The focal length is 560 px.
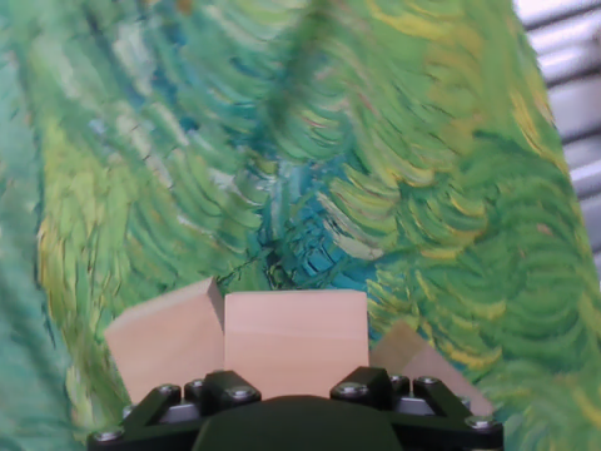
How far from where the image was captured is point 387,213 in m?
0.382

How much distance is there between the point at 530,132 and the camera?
0.389m

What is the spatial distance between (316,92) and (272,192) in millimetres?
72

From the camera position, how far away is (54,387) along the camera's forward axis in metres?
0.366

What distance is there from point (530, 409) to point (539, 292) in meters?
0.083

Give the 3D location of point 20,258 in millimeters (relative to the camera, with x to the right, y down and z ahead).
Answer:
(-177, 21, 361)

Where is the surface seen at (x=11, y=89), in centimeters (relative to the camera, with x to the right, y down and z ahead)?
(-18.0, -8.5, 35.6)

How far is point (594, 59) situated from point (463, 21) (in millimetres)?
95

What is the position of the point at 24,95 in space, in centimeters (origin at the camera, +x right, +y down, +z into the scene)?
(-17.3, -8.1, 35.7)

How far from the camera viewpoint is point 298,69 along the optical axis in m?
0.371

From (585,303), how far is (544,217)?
6.9 centimetres

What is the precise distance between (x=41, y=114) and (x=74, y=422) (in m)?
0.198

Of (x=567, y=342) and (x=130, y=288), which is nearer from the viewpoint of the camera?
(x=130, y=288)

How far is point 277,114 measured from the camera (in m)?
0.371

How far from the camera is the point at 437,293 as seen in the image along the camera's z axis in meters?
0.388

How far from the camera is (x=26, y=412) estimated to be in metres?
0.367

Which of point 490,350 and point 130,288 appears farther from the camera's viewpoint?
point 490,350

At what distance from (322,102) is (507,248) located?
0.163 m

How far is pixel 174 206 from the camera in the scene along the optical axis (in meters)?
0.369

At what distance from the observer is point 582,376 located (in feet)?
1.321
